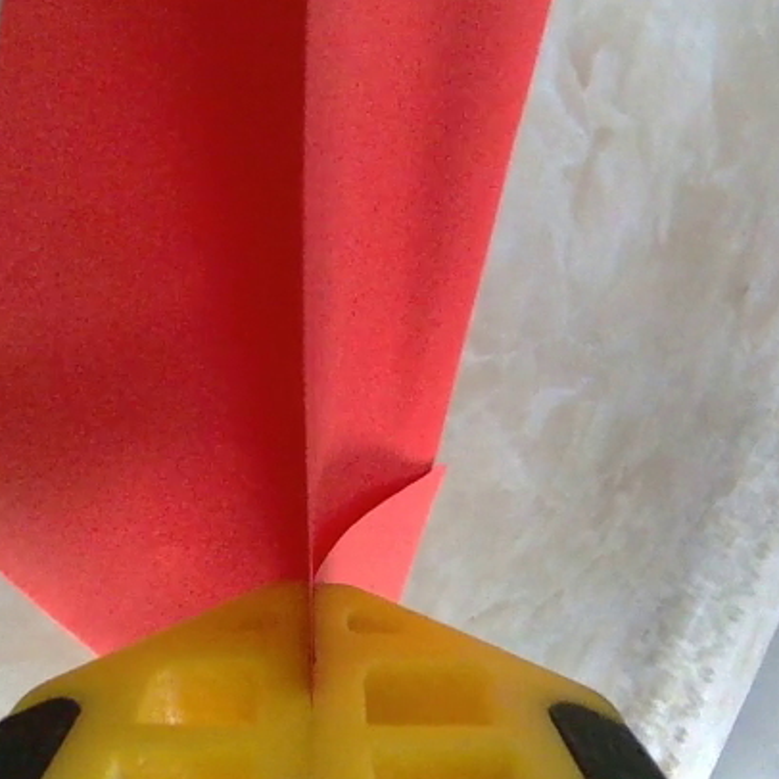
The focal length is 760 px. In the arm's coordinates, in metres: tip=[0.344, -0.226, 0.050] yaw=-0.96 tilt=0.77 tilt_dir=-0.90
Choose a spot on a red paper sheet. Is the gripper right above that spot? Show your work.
Red paper sheet: at (263, 79)
Going straight down, the gripper lands at: (164, 507)
Offset right in the image ≈ 0.021 m
Offset up in the image ≈ 0.062 m
Image right, in the arm's axes = (cos(yaw), sin(yaw)) = (cos(-0.96), sin(-0.96)) = (0.574, -0.819)
Image up, in the arm's axes = (-sin(yaw), cos(yaw)) = (0.819, 0.574)
Move = offset right × image right + offset up × image up = 0.021 × (0.574, -0.819) + 0.062 × (0.819, 0.574) = (0.063, 0.018) m
New position = tip + move = (0.344, -0.226) + (0.063, 0.018) = (0.407, -0.208) m
Distance to move = √(0.063² + 0.018²) = 0.066 m
Lined up (within 0.02 m)? 0.066 ≥ 0.02, so no
